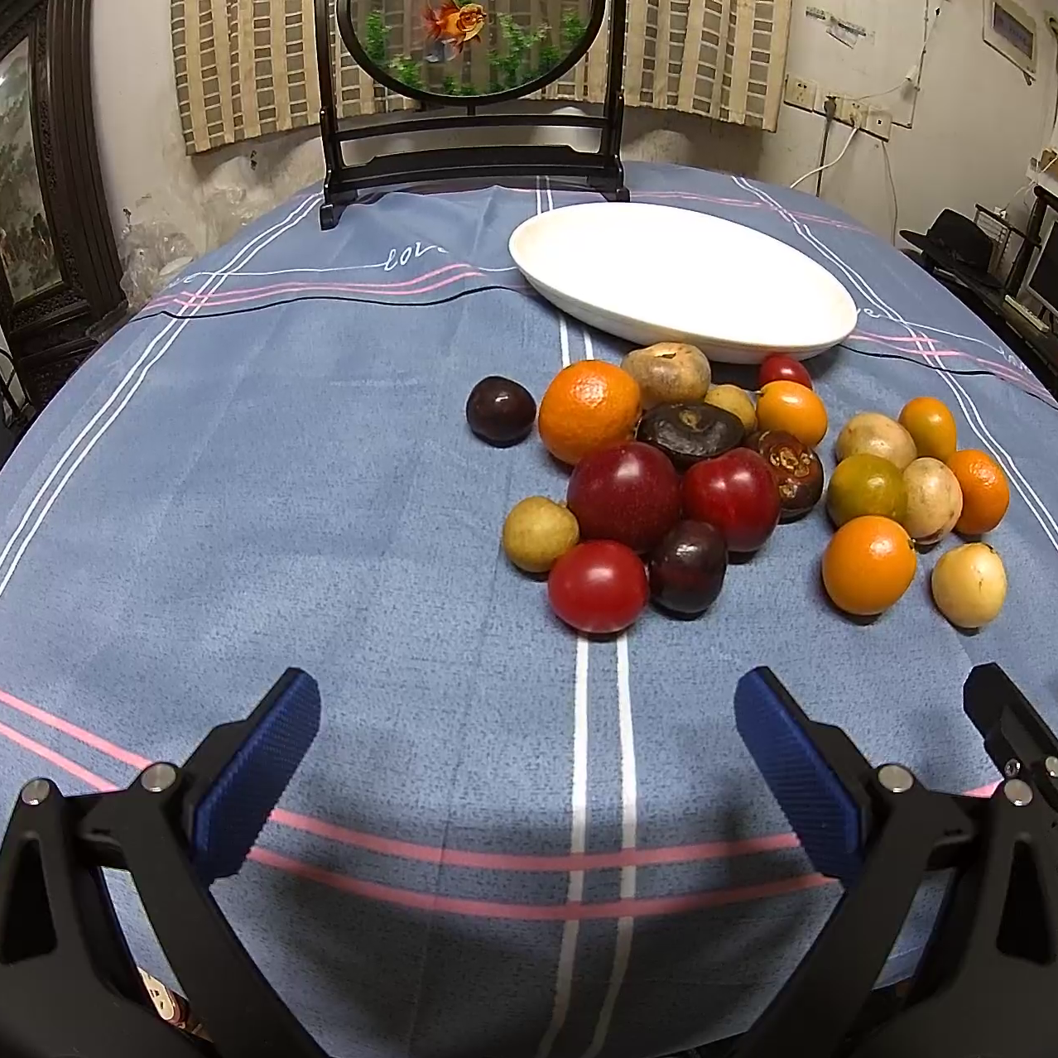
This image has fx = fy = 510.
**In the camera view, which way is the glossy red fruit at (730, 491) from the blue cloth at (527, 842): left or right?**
right

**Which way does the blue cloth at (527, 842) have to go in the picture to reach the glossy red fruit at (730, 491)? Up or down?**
up

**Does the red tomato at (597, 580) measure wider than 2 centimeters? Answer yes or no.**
Yes.

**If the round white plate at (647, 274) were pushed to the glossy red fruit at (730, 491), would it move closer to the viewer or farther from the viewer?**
closer

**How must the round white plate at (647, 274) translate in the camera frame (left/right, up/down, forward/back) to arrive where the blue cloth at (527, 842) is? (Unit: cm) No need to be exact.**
9 left, 28 down, 23 back

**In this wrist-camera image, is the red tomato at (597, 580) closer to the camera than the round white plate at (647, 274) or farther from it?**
closer

